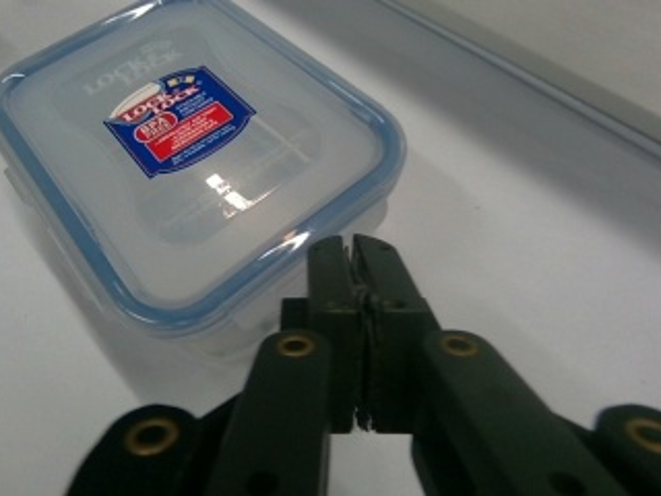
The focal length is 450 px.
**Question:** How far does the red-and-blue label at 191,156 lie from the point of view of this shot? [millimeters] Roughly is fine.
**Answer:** The distance from the camera to the red-and-blue label at 191,156 is 124 millimeters.

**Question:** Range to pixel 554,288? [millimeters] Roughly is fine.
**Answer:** From the viewpoint of this photo, pixel 554,288 is 157 millimeters away.

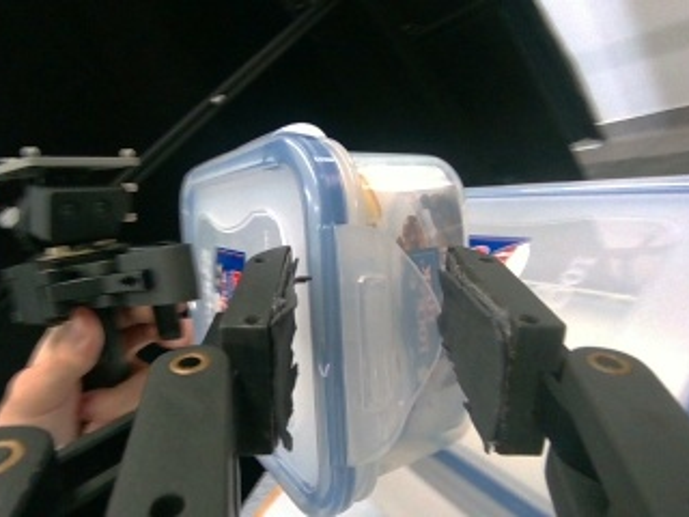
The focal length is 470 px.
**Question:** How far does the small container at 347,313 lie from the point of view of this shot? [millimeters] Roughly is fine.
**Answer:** The distance from the camera to the small container at 347,313 is 95 millimeters.

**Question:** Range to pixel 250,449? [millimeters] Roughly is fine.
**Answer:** From the viewpoint of this photo, pixel 250,449 is 78 millimeters away.

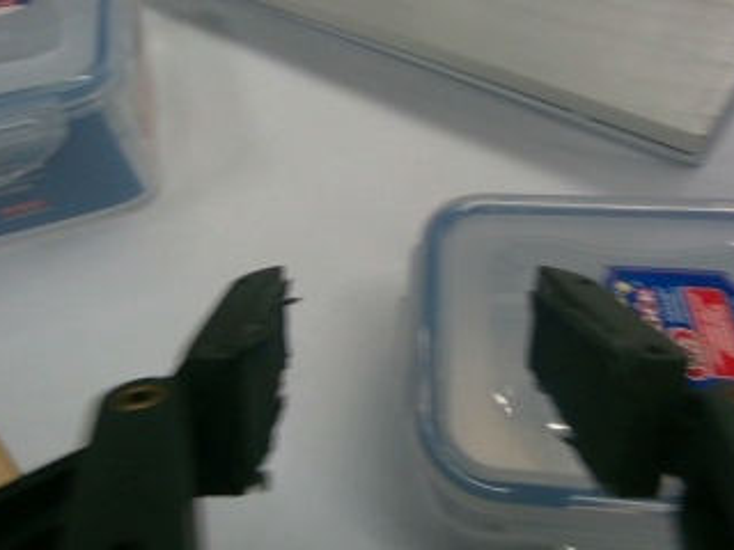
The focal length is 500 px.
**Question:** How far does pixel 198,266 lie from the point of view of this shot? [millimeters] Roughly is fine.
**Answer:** The distance from the camera to pixel 198,266 is 213 millimeters.

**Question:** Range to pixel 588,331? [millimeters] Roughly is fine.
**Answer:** From the viewpoint of this photo, pixel 588,331 is 78 millimeters away.

